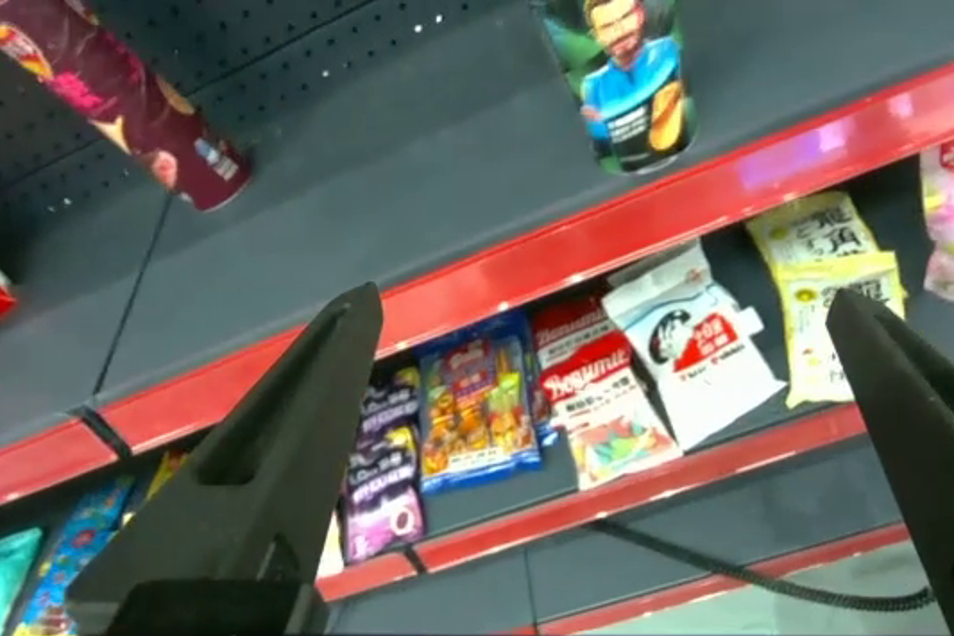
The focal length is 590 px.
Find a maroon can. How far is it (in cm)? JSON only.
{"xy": [51, 34], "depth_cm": 38.5}
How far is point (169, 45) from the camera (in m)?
0.508
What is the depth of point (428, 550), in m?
0.725
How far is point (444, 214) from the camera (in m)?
0.381
